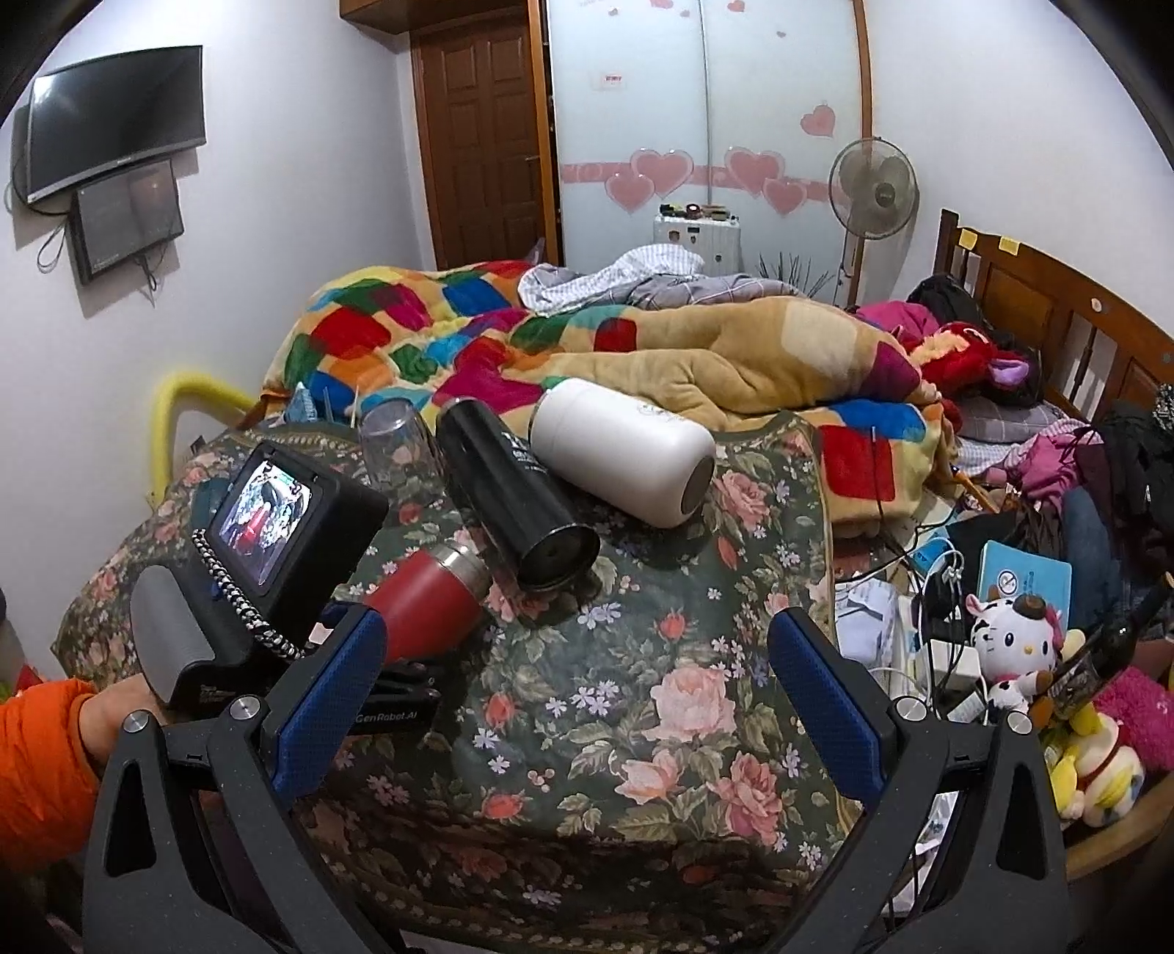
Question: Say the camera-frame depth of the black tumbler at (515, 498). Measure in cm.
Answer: 30.6 centimeters.

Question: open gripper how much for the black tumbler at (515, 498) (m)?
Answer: 0.060 meters.

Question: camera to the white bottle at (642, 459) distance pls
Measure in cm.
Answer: 31.0 centimeters.

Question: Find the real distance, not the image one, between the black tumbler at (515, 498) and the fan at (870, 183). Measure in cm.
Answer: 176.8 centimeters.

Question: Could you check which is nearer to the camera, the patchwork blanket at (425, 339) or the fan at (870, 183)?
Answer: The patchwork blanket.

